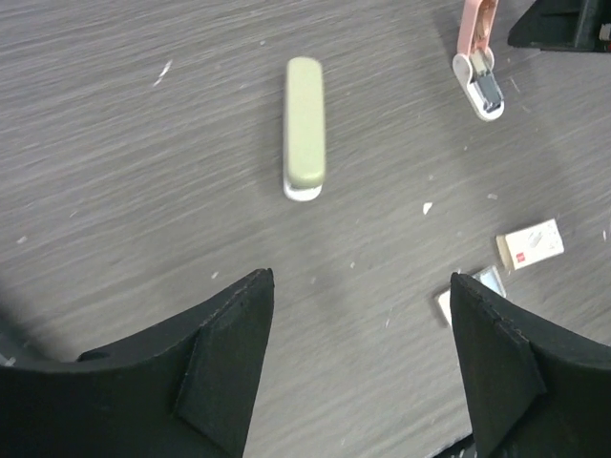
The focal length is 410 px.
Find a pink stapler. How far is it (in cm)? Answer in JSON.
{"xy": [473, 62], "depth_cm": 36.3}
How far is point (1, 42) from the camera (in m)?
0.300
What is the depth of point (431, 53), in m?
0.379
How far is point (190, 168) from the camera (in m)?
0.321
